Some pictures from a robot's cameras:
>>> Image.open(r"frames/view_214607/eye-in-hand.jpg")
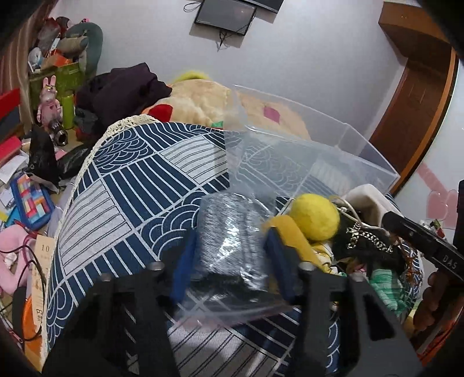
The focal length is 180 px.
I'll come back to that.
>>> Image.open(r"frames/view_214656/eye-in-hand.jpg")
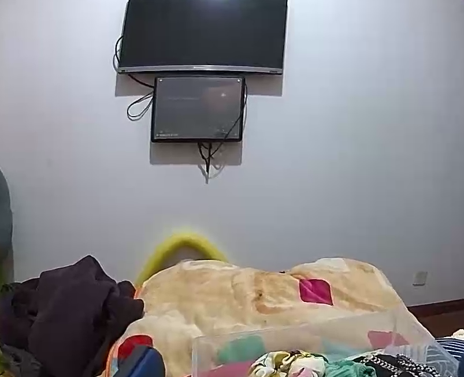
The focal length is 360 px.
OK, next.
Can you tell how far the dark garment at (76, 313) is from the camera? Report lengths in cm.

~66.3 cm

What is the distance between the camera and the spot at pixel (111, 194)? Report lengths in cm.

~157.6 cm

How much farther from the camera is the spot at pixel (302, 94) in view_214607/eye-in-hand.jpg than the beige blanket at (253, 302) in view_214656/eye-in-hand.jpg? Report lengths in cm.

62.1 cm

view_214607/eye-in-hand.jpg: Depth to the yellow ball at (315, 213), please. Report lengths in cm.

~13.3 cm

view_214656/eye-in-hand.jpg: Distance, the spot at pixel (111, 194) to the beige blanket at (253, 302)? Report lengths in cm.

~102.1 cm

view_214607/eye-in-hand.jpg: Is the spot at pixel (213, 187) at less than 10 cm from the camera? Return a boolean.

False

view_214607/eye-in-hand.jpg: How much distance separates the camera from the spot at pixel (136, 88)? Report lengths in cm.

~43.2 cm

